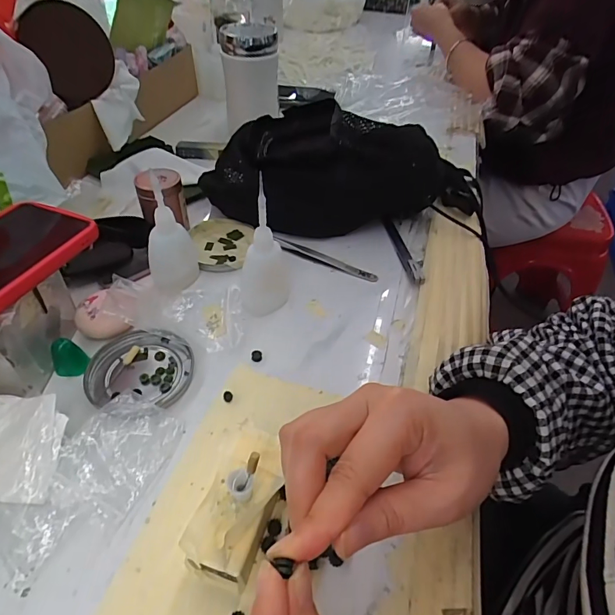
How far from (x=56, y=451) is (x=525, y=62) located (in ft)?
2.65

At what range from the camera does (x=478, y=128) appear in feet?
2.24

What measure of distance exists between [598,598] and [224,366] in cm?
26.8

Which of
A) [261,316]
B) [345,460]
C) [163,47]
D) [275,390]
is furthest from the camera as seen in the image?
[163,47]

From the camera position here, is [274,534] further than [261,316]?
No

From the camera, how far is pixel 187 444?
11.62 inches

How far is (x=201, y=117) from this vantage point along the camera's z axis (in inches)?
27.01

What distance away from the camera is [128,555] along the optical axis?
246mm

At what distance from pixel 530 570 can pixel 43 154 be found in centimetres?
59.1

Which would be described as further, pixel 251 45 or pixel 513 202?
pixel 513 202

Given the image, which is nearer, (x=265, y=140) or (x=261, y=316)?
(x=261, y=316)

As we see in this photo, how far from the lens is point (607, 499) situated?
0.24 meters

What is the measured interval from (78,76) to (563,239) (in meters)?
1.04

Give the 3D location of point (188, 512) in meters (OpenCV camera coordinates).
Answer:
(-0.074, 0.128, 0.263)

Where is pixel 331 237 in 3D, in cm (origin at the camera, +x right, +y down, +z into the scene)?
(2.6, -7.7, 46.8)

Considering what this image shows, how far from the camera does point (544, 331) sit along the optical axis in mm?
356

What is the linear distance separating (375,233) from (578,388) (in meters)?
0.25

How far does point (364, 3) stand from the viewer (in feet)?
3.89

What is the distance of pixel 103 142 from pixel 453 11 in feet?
2.49

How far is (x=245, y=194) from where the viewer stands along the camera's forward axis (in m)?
0.44

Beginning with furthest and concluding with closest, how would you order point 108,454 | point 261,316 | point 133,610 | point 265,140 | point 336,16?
point 336,16, point 265,140, point 261,316, point 108,454, point 133,610

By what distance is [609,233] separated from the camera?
1016 millimetres

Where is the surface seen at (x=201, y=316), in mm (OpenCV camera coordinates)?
(-95, 8, 378)
